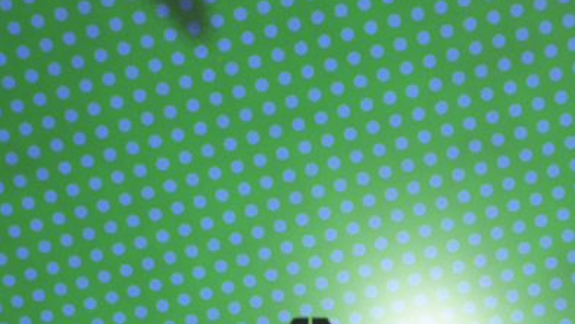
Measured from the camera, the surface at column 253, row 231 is 8.3 inches away.
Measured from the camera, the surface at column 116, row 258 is 8.4 inches away.
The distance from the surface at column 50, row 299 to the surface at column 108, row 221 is 1.7 inches.
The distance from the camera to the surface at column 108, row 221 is 8.3 inches.
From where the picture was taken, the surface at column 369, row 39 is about 7.7 inches away.
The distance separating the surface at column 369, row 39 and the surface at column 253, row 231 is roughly 3.7 inches.
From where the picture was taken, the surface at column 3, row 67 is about 8.0 inches away.
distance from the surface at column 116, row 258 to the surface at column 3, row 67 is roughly 3.5 inches
